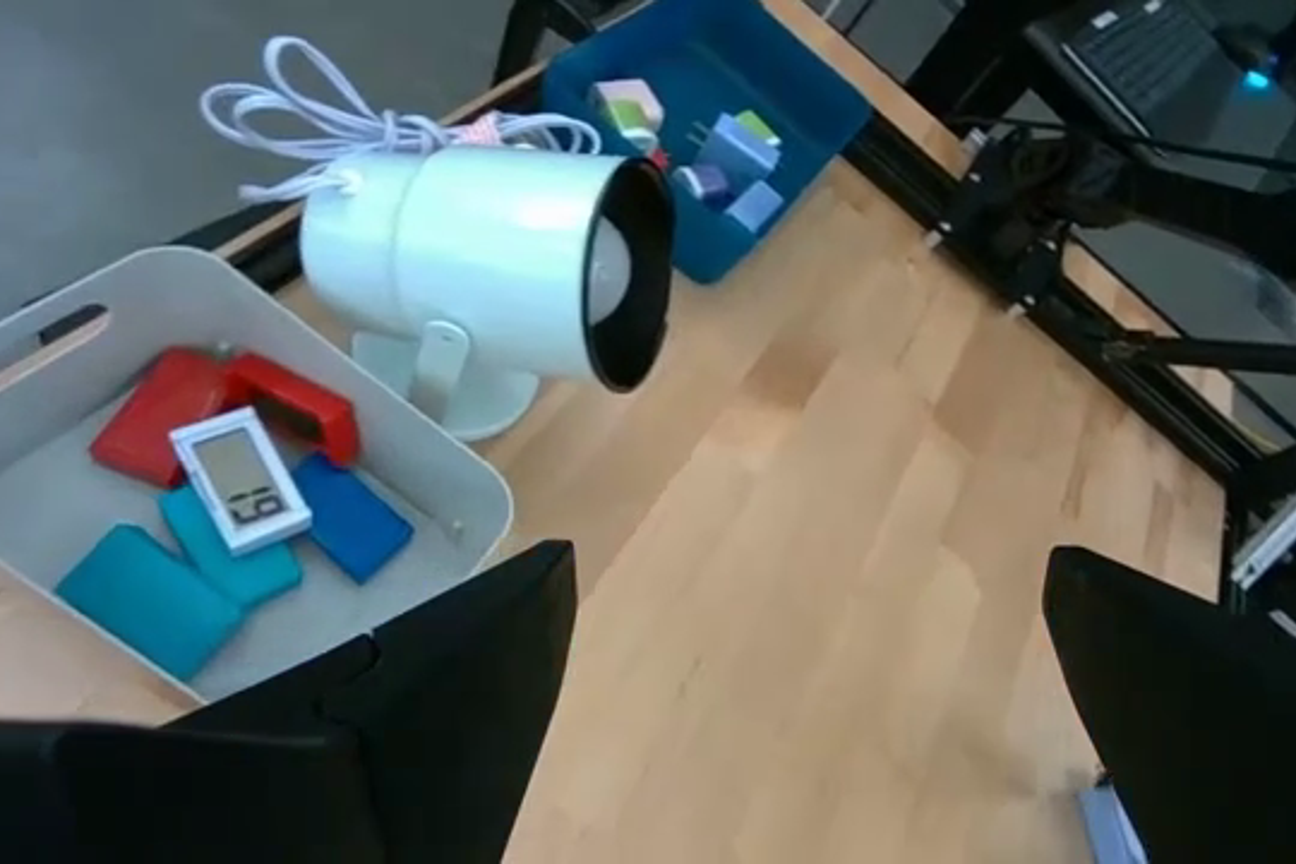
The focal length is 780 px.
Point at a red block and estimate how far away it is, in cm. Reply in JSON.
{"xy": [183, 387], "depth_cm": 36.4}
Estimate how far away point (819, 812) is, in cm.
44.3
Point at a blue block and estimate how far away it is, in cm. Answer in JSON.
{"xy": [130, 586], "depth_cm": 32.1}
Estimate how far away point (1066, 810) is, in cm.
52.5
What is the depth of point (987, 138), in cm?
84.2
